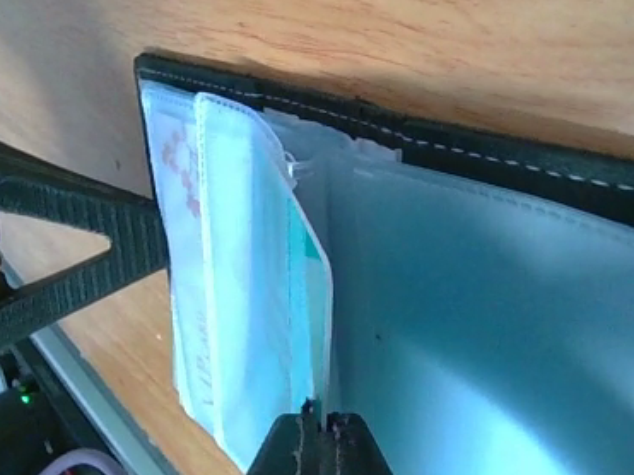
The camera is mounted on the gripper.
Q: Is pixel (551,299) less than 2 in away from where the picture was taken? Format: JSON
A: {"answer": false}
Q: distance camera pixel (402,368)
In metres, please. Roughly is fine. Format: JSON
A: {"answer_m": 0.11}
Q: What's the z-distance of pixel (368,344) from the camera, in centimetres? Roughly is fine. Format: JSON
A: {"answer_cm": 12}
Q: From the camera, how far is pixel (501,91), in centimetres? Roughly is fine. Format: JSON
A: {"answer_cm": 9}
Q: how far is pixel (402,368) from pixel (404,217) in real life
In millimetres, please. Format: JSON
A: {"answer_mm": 27}
